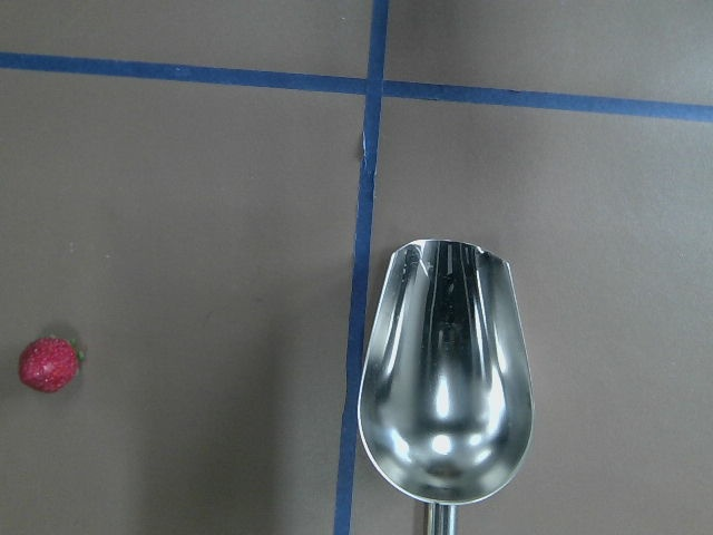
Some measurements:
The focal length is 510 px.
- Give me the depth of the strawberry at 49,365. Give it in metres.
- Somewhere near 0.296 m.
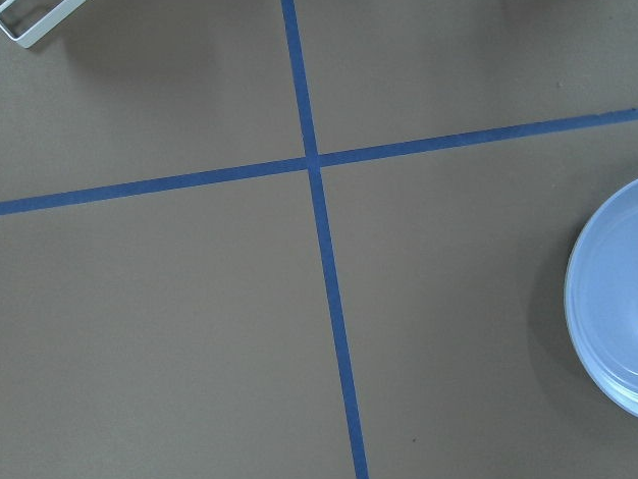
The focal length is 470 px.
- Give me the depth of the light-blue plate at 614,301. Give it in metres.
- Somewhere near 0.374 m.
